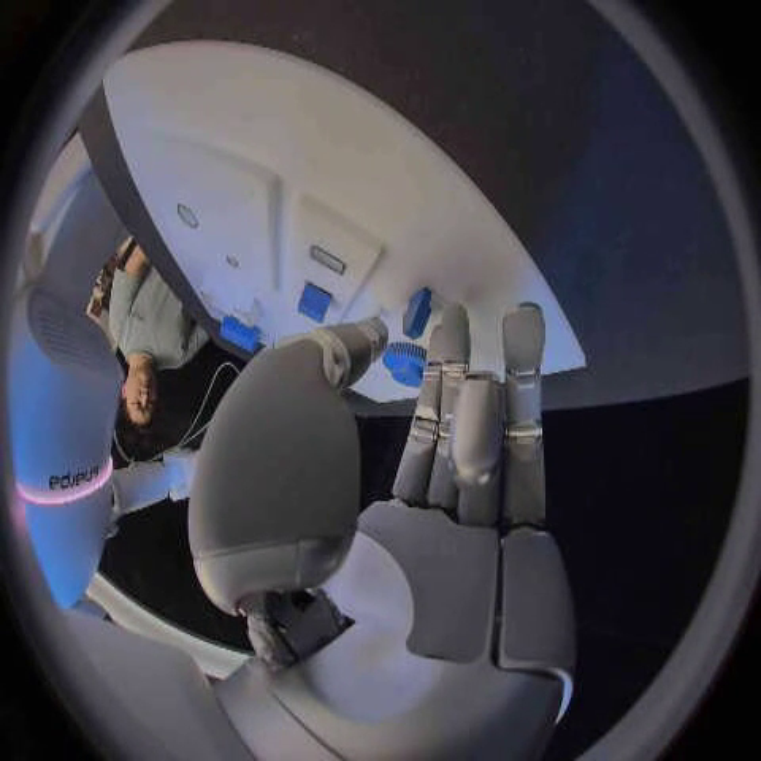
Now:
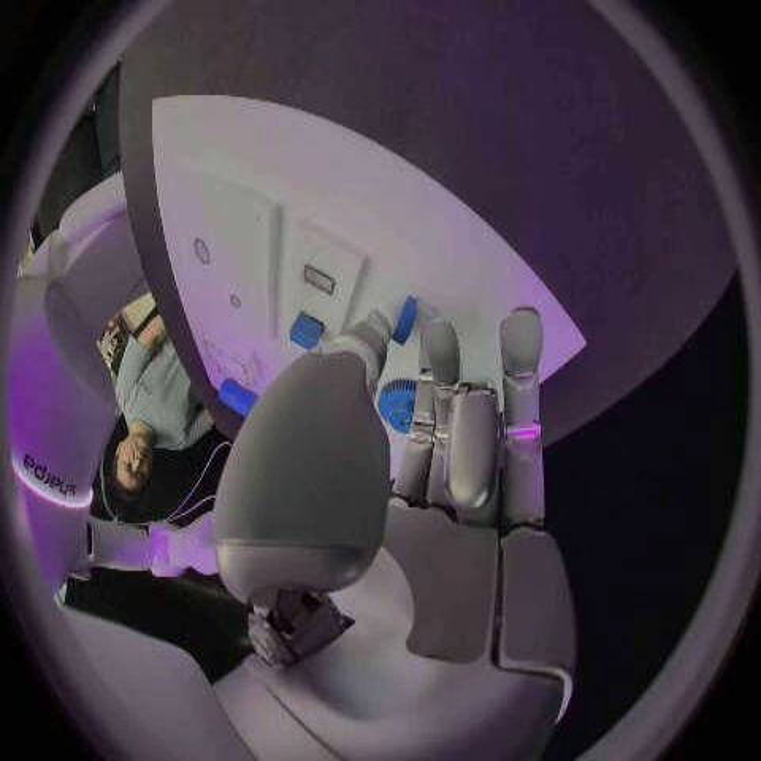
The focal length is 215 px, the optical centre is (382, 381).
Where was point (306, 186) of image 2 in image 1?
[310, 162]
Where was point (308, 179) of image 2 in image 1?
[312, 155]
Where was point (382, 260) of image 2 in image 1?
[399, 252]
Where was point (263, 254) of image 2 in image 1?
[262, 228]
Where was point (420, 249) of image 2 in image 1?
[442, 251]
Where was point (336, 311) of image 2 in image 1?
[347, 289]
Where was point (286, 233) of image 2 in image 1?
[287, 207]
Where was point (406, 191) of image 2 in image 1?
[436, 191]
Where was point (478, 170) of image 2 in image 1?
[525, 191]
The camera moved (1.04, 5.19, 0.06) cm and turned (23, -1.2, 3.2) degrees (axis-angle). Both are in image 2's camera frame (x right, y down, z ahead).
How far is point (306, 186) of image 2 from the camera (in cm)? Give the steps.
In image 1: (310, 162)
Lens distortion: too large to triangulate
Estimated depth: about 10.8 cm
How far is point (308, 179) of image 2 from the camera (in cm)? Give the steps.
In image 1: (312, 155)
Lens distortion: too large to triangulate
Estimated depth: about 10.5 cm
